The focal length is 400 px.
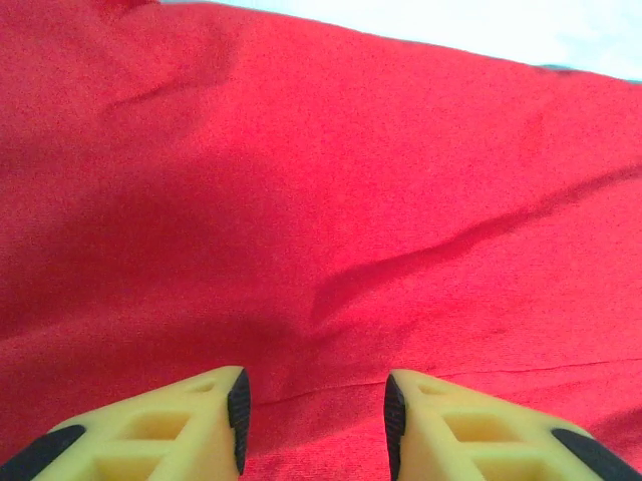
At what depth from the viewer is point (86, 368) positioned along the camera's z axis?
106mm

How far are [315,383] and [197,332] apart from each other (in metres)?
0.039

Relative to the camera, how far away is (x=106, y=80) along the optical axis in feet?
0.357

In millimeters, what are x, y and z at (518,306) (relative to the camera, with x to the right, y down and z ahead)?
(77, 24, 149)

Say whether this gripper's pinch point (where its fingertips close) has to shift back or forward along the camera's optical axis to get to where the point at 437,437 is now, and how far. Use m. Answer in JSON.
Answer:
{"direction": "back", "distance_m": 0.032}

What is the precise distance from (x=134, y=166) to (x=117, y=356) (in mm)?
53

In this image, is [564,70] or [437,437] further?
[564,70]

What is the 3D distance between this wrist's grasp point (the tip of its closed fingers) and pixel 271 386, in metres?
0.029

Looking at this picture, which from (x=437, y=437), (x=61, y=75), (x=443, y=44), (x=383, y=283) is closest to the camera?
(x=437, y=437)

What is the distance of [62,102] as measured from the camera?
105 millimetres

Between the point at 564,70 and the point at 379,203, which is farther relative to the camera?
the point at 564,70

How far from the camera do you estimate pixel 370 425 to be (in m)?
0.125

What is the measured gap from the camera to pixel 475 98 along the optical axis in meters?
0.150

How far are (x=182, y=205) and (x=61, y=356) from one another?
0.051 meters

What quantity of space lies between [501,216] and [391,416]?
0.308 ft

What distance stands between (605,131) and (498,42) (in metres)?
0.062

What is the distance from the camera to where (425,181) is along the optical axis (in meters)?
0.139

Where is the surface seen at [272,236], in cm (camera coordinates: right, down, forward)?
(-1.3, -0.2, 12.1)

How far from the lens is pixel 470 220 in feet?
0.475

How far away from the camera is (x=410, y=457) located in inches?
2.91

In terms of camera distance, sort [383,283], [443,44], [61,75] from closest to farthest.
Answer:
1. [61,75]
2. [383,283]
3. [443,44]

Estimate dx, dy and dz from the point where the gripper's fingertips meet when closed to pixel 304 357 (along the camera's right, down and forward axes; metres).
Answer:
(-0.004, 0.001, 0.028)

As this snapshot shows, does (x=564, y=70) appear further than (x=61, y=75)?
Yes

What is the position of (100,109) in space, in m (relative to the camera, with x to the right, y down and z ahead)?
(-0.059, -0.037, 0.108)

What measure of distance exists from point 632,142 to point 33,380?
240 millimetres

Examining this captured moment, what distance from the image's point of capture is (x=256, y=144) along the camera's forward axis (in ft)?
0.399

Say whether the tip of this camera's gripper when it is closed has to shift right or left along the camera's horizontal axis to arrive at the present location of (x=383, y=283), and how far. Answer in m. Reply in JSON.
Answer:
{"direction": "right", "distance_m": 0.022}
